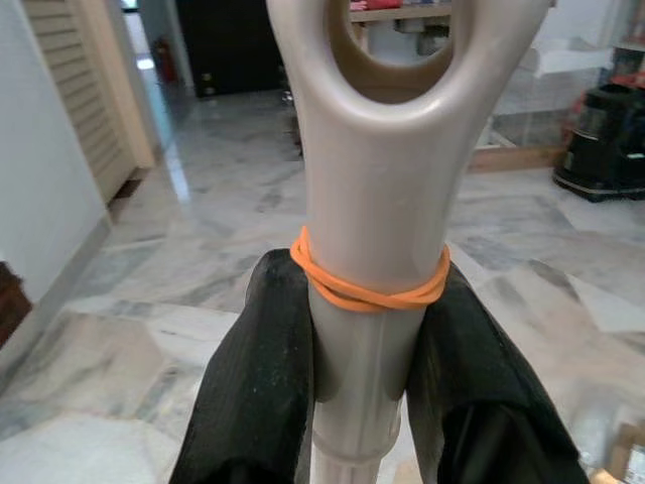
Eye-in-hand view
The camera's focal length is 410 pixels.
[request] camera to the spot at pixel x=625, y=390 distance pls
Report lengths in cm.
[reply] 89.8 cm
[request] How far do you reckon the spot at pixel x=424, y=296 is from the spot at pixel x=164, y=426 in cm?
[reply] 100.4 cm
[request] how about the spot at pixel x=595, y=291, is it farther than 160 cm from the camera
[reply] No
[request] Distance from camera: which is greater, the spot at pixel x=602, y=440 or the spot at pixel x=424, y=296?
[reply] The spot at pixel x=602, y=440
[request] The spot at pixel x=591, y=387 is how far from the camera in cm?
[reply] 90.7 cm
[request] Compute the depth of the spot at pixel x=164, y=426 in camera coordinates. Report lengths in cm.
[reply] 90.8 cm
